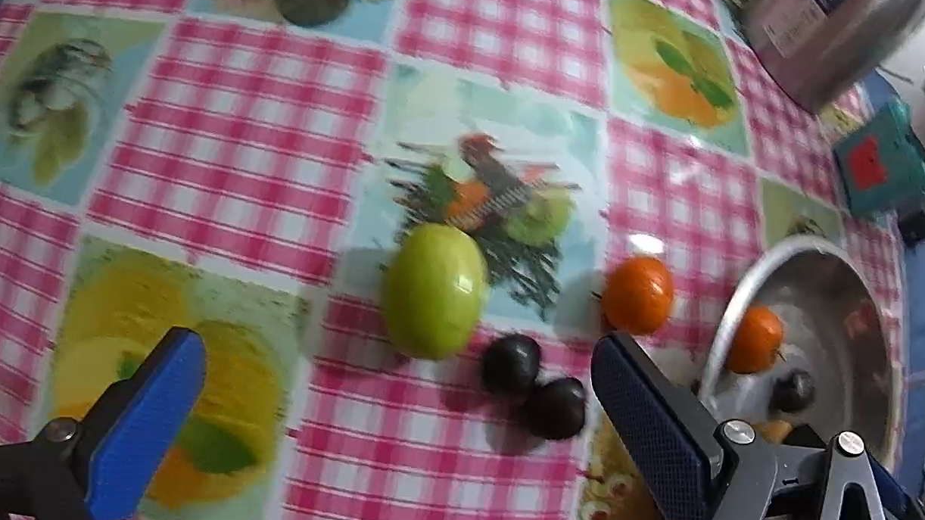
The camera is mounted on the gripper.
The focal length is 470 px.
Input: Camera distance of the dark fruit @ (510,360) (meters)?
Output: about 0.166 meters
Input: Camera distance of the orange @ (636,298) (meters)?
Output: about 0.171 meters
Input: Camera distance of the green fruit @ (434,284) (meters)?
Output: about 0.158 meters
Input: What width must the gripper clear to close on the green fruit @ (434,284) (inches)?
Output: about 1.4 inches
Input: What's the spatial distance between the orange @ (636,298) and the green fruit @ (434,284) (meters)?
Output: about 0.088 meters
